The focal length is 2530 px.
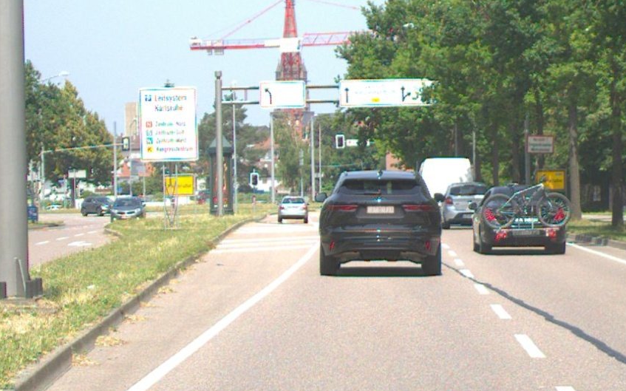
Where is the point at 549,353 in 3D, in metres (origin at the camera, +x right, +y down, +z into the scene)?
(2.05, 1.36, 21.91)

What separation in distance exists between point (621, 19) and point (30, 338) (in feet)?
135

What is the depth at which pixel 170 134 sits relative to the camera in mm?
70622

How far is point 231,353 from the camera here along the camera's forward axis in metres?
21.6

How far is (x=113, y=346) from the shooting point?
2201 centimetres

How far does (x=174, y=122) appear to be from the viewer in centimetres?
7065

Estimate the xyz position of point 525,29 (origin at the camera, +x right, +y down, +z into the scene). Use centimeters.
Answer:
(648, -502, 7700)

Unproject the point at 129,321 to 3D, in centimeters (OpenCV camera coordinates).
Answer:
(-175, 120, 2422)

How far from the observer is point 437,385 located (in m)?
18.6

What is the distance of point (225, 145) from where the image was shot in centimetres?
7030

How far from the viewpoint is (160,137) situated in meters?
70.1

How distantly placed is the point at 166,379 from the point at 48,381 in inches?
75.7

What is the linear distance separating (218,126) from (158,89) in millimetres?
1972

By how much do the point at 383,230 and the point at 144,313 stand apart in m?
12.4

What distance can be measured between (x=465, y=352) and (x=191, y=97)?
161 ft

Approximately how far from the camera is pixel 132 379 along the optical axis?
18921 mm

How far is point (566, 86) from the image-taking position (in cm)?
7943
